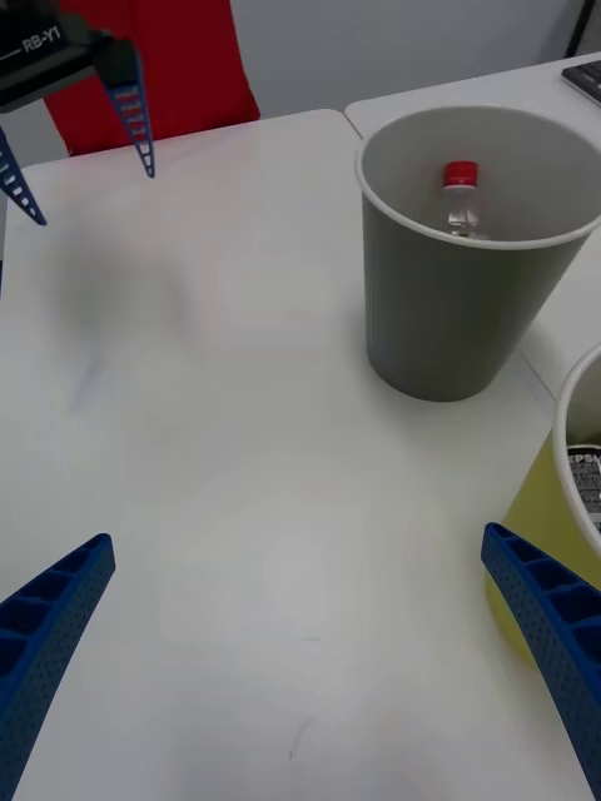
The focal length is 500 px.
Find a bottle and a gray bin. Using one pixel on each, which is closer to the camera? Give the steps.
Bottle: at (460, 184), depth ~ 47.0 cm
Gray bin: at (428, 313), depth ~ 41.6 cm
Comparison: 41.6 < 47.0
Closer to the camera: gray bin
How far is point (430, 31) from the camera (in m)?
1.555
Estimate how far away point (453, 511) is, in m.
0.464
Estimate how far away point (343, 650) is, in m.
0.401
